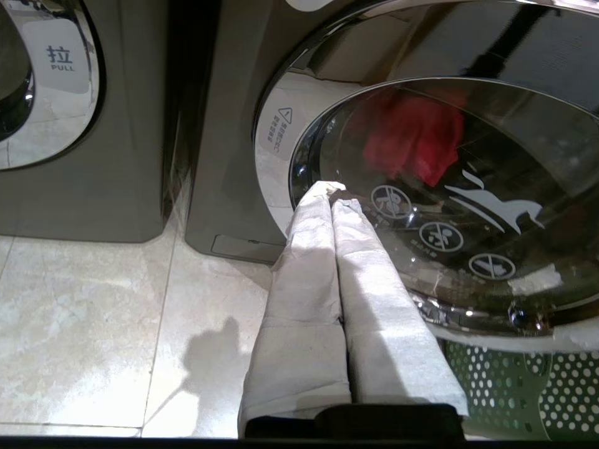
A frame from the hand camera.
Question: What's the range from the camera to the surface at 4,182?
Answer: 680 millimeters

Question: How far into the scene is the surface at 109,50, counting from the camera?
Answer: 447 millimeters

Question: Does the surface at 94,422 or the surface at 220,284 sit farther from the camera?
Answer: the surface at 220,284

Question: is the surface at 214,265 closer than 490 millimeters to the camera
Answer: no

